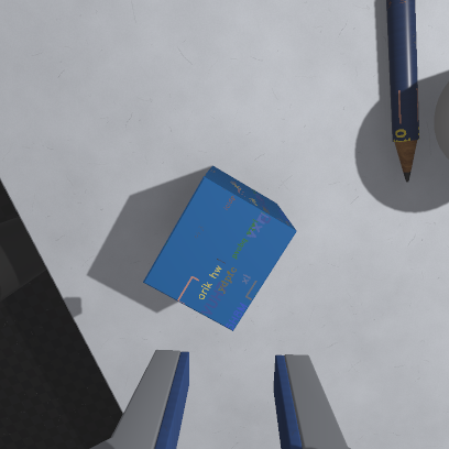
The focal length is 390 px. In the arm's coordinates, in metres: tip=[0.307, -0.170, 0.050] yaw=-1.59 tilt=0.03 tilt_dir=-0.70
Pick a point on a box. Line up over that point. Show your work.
Box: pixel (221, 249)
Spot straight below the gripper: (232, 259)
Error right in the picture ≈ -0.005 m
Error up in the picture ≈ 0.005 m
Picture right, in the arm's axes = (cos(yaw), sin(yaw)) = (cos(-1.59), sin(-1.59)) = (-0.019, -1.000)
Picture up, in the arm's axes = (-sin(yaw), cos(yaw)) = (1.000, -0.019)
Move = error right * picture right + error up * picture up = -0.005 * (-0.019, -1.000) + 0.005 * (1.000, -0.019) = (0.005, 0.005) m
Target = tip + move = (0.307, -0.170) + (0.005, 0.005) = (0.312, -0.165) m
Length of the move = sqrt(0.005^2 + 0.005^2) = 0.007 m
Lined up to begin with (within 0.02 m)? 0.007 < 0.02, so yes
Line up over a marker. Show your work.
Marker: pixel (403, 62)
Spot straight below the gripper: (232, 259)
Error right in the picture ≈ 0.105 m
Error up in the picture ≈ 0.111 m
Picture right, in the arm's axes = (cos(yaw), sin(yaw)) = (cos(-1.59), sin(-1.59)) = (-0.019, -1.000)
Picture up, in the arm's axes = (-sin(yaw), cos(yaw)) = (1.000, -0.019)
Move = error right * picture right + error up * picture up = 0.105 * (-0.019, -1.000) + 0.111 * (1.000, -0.019) = (0.109, -0.107) m
Target = tip + move = (0.307, -0.170) + (0.109, -0.107) = (0.416, -0.277) m
Length of the move = sqrt(0.109^2 + (-0.107)^2) = 0.153 m
Lined up to begin with (within 0.02 m)? 0.153 >= 0.02, so no
